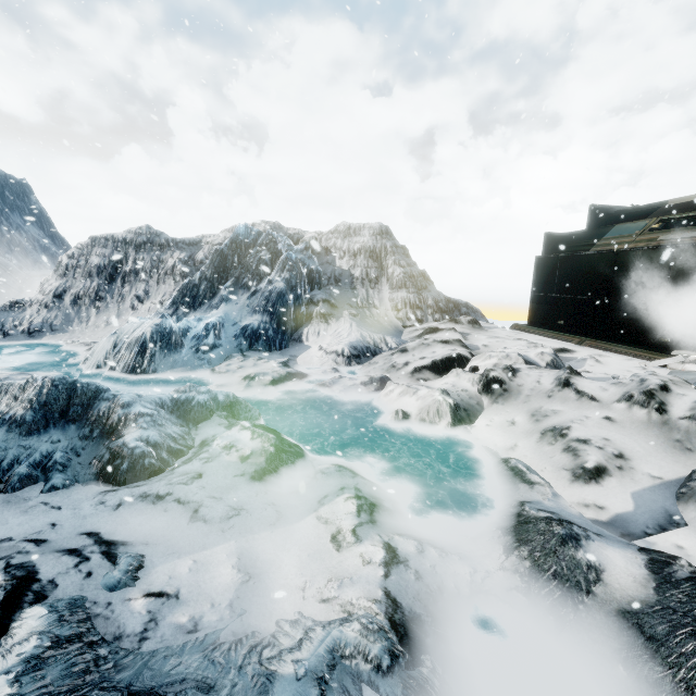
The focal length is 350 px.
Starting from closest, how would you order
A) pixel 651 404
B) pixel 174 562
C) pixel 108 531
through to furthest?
pixel 174 562, pixel 108 531, pixel 651 404

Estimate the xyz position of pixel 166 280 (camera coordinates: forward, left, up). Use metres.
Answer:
(17.22, 8.96, 3.36)

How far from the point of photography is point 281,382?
9141 millimetres

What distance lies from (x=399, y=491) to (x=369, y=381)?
4292mm

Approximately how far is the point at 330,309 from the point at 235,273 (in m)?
4.67

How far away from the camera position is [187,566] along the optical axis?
3336 mm

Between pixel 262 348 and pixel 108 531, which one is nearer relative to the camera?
pixel 108 531

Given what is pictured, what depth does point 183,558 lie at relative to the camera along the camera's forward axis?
3.43m

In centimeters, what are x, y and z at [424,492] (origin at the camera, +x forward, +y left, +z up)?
(501, -110, -208)

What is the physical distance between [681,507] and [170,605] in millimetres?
5528

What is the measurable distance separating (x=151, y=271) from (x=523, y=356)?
17.2m

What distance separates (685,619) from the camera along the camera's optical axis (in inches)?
106

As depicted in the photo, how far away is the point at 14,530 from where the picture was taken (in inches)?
143

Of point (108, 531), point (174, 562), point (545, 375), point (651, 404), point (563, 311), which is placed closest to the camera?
point (174, 562)

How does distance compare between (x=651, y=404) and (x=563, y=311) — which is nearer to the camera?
(x=651, y=404)

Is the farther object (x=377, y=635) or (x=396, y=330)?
(x=396, y=330)

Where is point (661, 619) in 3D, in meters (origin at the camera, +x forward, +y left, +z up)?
(2.78, -2.51, -2.17)

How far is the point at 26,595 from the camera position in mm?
2732

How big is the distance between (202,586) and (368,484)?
7.59 feet

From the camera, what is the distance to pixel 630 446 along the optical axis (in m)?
5.02

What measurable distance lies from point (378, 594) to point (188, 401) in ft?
15.1

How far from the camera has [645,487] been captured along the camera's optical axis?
14.4 ft

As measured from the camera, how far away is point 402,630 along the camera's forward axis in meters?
2.74
